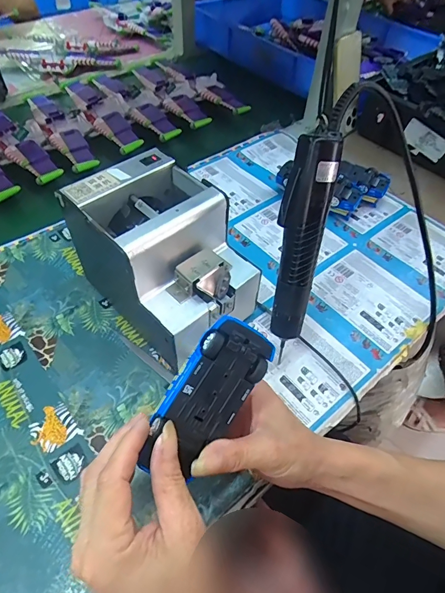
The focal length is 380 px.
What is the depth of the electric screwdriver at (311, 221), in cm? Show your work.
Edge pixels: (323, 127), (274, 336)
True size across the view: about 20.2 cm
Size in the image = sqrt((323 - 274)^2 + (336 - 127)^2) = 215 px
Depth = focal length * true size / size in the image = 380 * 20.2 / 215 = 35.7 cm
